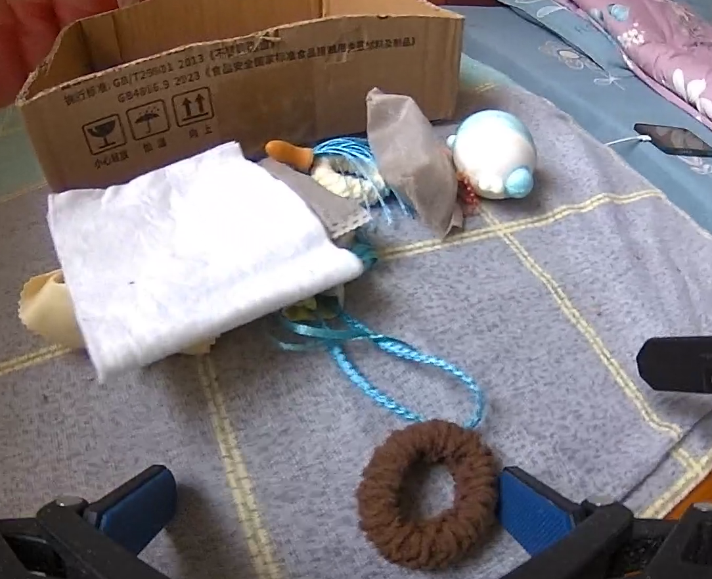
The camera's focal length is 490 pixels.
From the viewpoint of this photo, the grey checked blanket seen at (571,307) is 21 centimeters away.
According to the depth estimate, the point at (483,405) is 15 centimeters from the camera.
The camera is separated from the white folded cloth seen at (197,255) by 17 centimeters.
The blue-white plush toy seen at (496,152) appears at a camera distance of 23 centimeters.
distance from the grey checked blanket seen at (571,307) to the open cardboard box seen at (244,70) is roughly 20 centimeters
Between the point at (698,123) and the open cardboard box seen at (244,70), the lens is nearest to the open cardboard box seen at (244,70).
